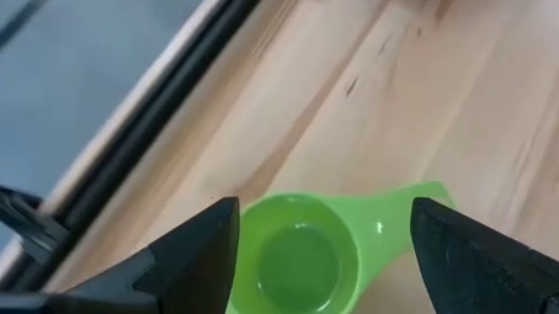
Q1. how much distance between gripper fingers and the small green plastic measuring cup located at x=320, y=241
A1. About 158 millimetres straight-line.

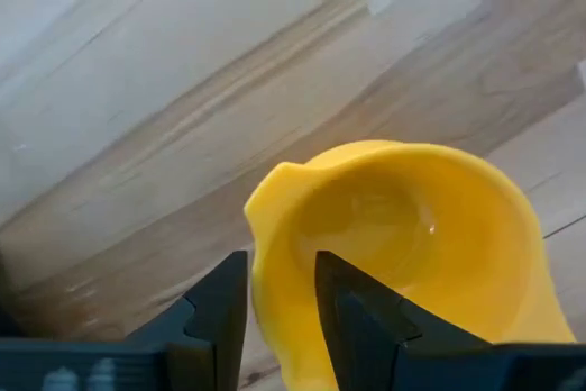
Q2. how much distance between gripper fingers and the yellow cup located at x=409, y=207
A2. About 47 millimetres straight-line.

